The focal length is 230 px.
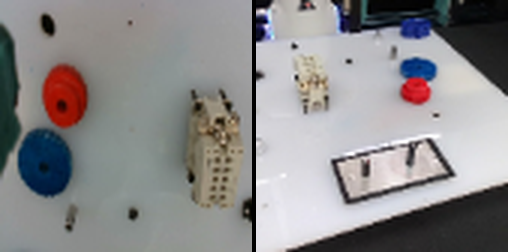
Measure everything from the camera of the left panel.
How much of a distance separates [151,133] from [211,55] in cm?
13.1

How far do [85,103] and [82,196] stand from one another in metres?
0.152

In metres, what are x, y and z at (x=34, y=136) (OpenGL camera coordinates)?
(-0.135, -0.015, -0.314)

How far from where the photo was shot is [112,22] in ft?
0.880

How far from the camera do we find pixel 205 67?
0.278m

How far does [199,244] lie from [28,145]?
0.324 m

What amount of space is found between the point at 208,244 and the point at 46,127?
0.330 m

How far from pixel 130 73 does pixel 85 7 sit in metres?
0.103

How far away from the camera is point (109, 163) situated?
0.328 metres

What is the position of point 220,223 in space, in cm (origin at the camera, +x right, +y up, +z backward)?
(15.2, -15.9, -33.7)

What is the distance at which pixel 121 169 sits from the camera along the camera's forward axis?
0.330 meters

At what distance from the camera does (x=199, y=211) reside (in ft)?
1.108

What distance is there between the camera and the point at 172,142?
31.4cm

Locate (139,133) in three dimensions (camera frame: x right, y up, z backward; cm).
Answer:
(1.7, -1.0, -31.2)

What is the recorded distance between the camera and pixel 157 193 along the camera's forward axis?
0.338m

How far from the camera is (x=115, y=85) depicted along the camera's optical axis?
294 mm

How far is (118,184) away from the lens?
0.337 meters

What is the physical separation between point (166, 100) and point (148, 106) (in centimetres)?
2.5
